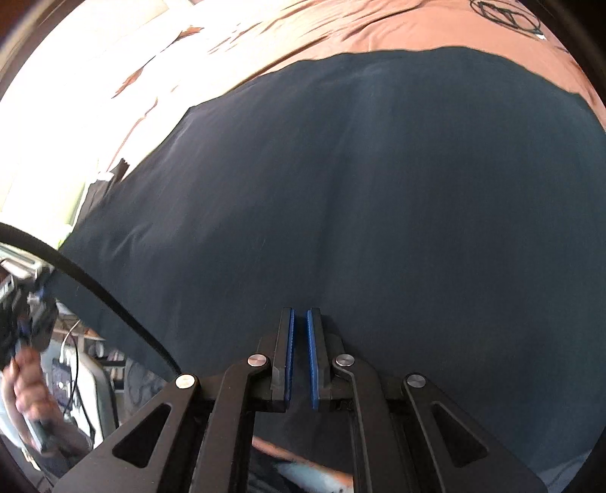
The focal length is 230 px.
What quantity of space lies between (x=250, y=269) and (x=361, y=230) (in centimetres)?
7.3

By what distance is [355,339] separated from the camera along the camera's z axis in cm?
10.8

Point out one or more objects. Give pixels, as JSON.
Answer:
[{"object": "brown sheet", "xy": [378, 27]}, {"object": "black cable", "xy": [92, 283]}]

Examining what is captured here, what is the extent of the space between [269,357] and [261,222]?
0.096 metres

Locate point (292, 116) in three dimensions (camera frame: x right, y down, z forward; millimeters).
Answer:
(-5, -122, 186)

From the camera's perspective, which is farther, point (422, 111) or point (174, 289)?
point (174, 289)

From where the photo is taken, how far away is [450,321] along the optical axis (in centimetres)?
9.1

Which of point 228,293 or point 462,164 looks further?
point 228,293

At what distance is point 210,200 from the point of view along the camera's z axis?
191 mm

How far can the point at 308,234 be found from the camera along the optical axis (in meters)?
0.139

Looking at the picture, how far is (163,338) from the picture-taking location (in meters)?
0.165

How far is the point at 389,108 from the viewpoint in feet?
0.463

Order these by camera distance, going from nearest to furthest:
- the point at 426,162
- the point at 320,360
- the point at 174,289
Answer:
1. the point at 320,360
2. the point at 426,162
3. the point at 174,289

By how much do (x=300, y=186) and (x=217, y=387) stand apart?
0.127 meters

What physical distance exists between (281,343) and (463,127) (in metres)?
0.166

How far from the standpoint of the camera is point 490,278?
0.086 m

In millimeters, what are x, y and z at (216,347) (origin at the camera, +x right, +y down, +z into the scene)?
(-52, 59, 141)

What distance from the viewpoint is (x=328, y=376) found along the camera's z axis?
73mm
